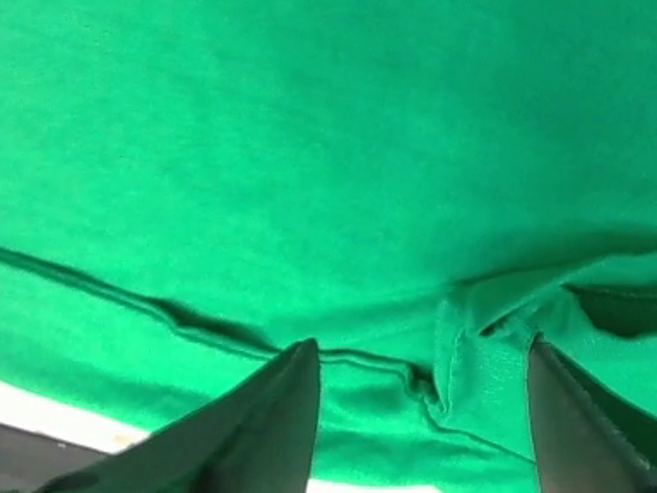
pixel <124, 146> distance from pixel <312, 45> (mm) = 69
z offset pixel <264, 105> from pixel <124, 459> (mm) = 78
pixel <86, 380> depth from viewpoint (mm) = 302
